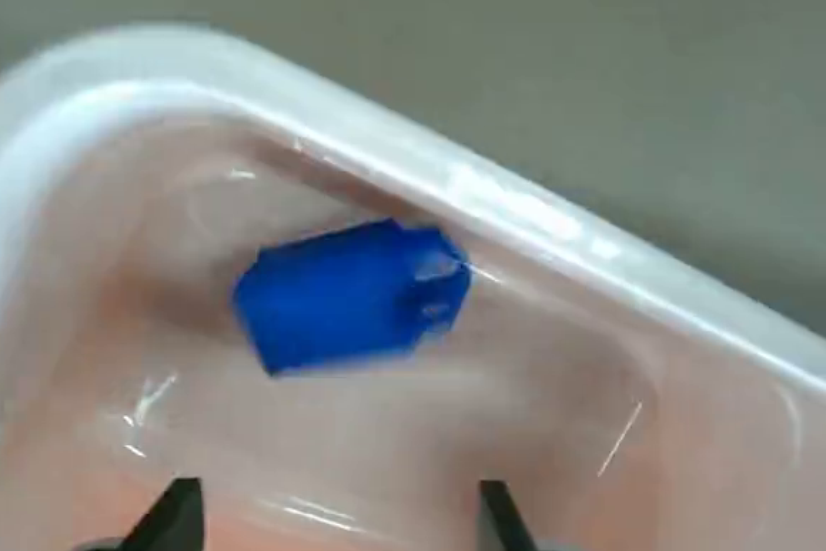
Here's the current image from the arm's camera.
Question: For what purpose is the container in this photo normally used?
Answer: Holding or storing items

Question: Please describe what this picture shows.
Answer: A slightly blurred view shows a blue object lying inside a glossy white container with rounded corners, with two dark gripper tips visible at the bottom edge.

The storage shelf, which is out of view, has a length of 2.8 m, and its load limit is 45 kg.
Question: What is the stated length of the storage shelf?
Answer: 2.8 m

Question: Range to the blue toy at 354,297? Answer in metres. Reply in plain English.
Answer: Relative to the camera, the blue toy at 354,297 sits at a depth of 0.246 metres.

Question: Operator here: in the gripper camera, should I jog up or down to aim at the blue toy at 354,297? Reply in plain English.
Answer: In my own camera frame, to point at the blue toy at 354,297 I have to go up.

